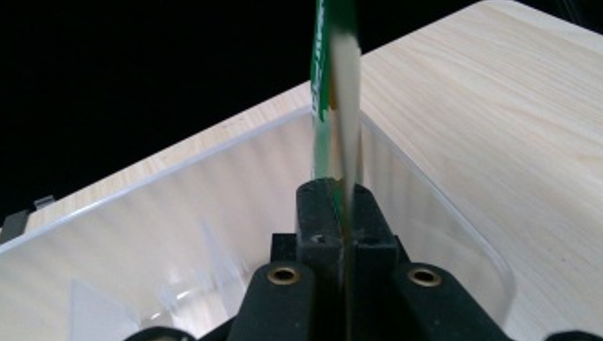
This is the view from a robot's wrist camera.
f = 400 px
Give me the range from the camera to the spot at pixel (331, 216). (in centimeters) The spot at pixel (331, 216) sits about 8.9 cm away.
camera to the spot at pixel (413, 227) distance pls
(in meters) Roughly 0.192 m from the viewpoint.
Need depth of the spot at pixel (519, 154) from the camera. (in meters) The camera is 0.274 m from the spot at pixel (519, 154).
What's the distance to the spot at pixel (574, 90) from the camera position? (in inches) Approximately 11.8 in.
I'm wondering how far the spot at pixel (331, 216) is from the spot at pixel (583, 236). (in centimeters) Just about 20.5 cm.
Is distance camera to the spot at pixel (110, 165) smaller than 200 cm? yes
